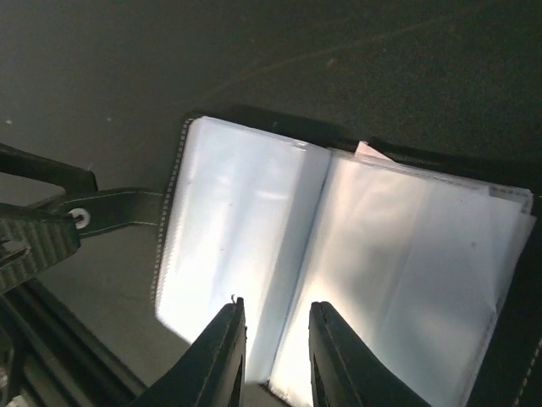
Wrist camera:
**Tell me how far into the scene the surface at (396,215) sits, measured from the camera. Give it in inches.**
4.2 in

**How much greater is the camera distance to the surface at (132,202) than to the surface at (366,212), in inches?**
2.3 in

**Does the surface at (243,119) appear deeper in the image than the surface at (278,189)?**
yes

